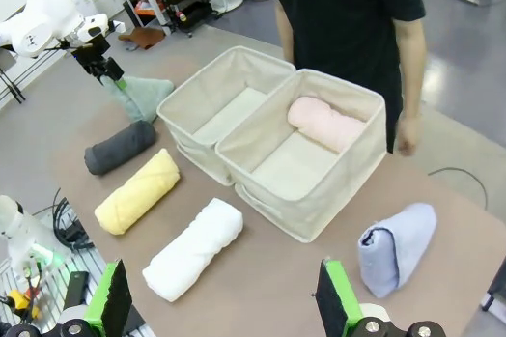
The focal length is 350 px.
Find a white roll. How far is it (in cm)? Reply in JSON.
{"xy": [175, 267], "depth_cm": 61.8}
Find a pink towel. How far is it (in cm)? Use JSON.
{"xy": [313, 117], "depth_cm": 71.4}
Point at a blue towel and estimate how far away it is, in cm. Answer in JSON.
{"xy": [392, 247], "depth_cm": 43.4}
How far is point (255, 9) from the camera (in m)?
3.059
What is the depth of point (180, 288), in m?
0.618
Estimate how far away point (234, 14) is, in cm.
310.0
